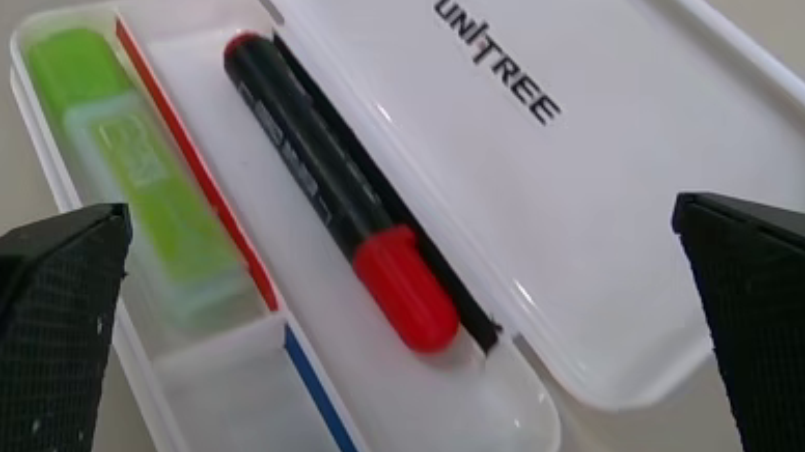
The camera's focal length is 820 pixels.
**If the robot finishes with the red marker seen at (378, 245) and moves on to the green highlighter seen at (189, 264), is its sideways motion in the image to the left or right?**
left

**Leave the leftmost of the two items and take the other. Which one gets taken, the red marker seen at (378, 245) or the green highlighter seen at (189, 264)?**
the red marker

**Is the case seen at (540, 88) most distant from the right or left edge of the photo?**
left

